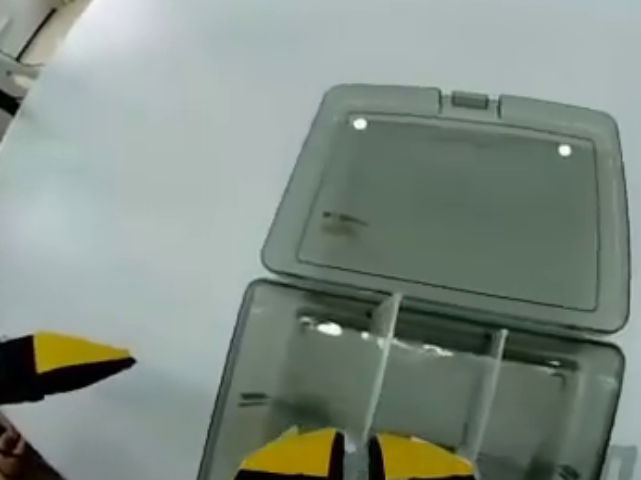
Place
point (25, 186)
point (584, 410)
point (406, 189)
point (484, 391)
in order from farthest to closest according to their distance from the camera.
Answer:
point (25, 186)
point (406, 189)
point (484, 391)
point (584, 410)

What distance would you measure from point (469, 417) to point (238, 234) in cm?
16.6

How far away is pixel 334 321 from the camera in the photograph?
194 mm

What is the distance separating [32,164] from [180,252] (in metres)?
0.333

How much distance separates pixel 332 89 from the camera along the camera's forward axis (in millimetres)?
213

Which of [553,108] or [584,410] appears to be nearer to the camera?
[584,410]

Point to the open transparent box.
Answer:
(239, 395)

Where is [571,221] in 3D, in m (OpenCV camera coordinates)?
(0.113, -0.010, 0.151)

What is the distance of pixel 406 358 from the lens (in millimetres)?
178

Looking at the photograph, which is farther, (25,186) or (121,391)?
(25,186)

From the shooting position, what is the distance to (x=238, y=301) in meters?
0.222

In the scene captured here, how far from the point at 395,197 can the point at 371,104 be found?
2.32 inches

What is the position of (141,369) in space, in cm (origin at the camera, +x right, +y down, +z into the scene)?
(-11.9, 8.3, 22.9)

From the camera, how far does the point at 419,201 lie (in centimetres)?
18.0

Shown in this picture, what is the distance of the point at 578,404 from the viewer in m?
0.139

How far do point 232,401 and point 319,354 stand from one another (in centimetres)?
5.2

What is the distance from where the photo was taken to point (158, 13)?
16.27 inches

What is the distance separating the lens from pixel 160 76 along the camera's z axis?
0.342 meters
